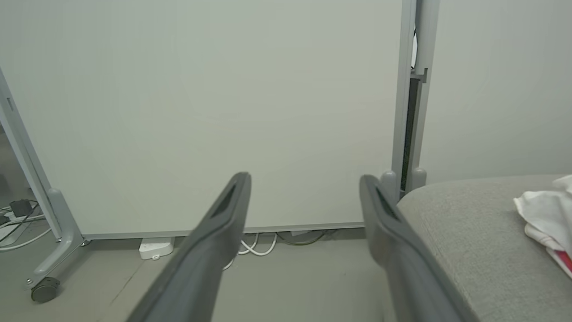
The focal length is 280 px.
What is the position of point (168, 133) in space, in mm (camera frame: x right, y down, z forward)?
(-297, -68, 724)

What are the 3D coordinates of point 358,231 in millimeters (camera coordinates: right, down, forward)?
(235, 230, 878)

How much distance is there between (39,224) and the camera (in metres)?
1.115

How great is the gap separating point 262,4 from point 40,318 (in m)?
0.928

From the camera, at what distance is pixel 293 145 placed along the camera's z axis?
71.1 centimetres

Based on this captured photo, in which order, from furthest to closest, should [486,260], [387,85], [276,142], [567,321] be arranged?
[276,142]
[387,85]
[486,260]
[567,321]

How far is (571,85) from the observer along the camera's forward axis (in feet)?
1.949

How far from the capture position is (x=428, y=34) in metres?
0.588

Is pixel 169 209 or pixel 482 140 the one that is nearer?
pixel 482 140

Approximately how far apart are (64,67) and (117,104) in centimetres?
14.1

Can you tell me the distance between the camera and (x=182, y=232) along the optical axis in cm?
84.4

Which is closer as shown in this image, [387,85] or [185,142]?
[387,85]

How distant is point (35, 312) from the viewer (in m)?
0.712

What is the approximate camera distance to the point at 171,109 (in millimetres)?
699

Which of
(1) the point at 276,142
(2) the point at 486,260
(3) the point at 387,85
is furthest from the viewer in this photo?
(1) the point at 276,142

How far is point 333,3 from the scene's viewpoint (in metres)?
0.579

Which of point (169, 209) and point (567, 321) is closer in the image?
point (567, 321)

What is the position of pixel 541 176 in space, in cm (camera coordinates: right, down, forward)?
(43.4, 2.6, 42.2)

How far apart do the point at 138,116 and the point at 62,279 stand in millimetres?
550

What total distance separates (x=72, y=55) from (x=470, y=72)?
0.927 metres

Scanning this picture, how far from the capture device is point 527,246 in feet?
0.890

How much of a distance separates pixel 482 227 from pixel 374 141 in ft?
1.301

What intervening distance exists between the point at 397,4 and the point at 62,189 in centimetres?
99.7
